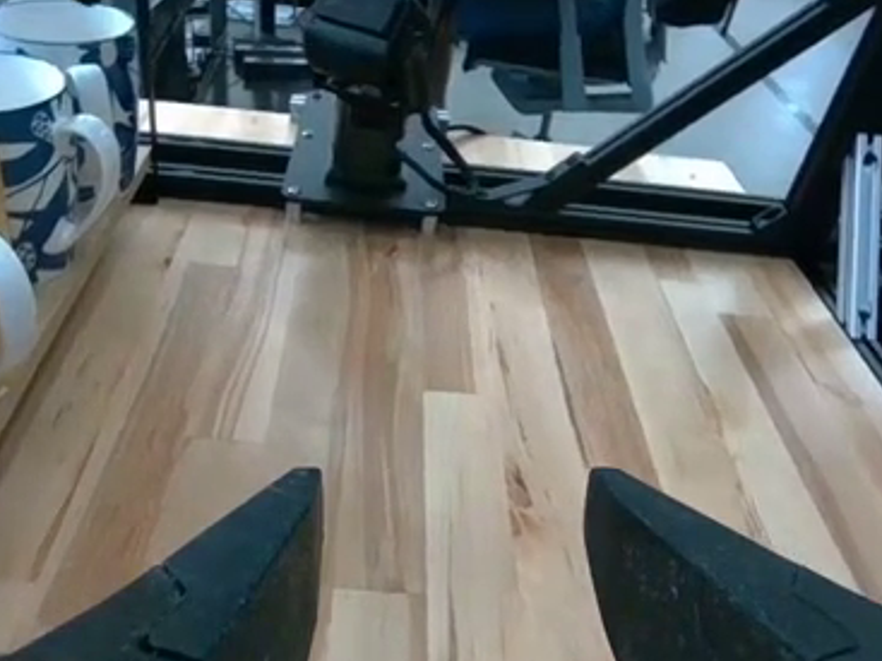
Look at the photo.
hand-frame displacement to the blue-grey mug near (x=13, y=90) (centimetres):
20.1 left, then 5.5 up, then 31.1 forward
